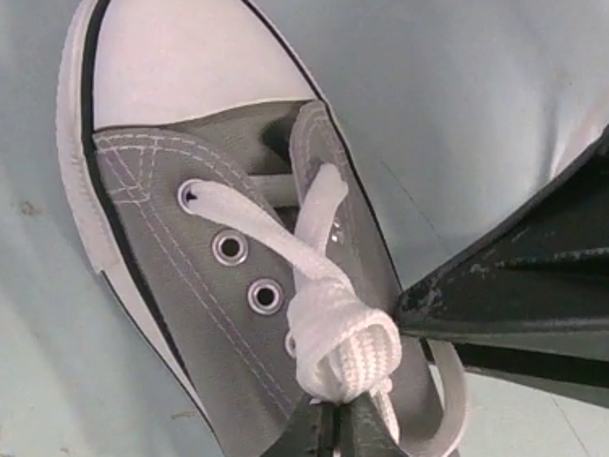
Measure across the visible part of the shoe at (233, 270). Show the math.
Real size ≈ 7.6 cm
Edge pixels: (134, 322), (366, 202)
Size in pixels = √((366 − 134)² + (322 − 202)²) = 261 px
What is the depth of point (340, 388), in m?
0.129
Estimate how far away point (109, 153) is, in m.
0.184
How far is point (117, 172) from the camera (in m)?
0.184
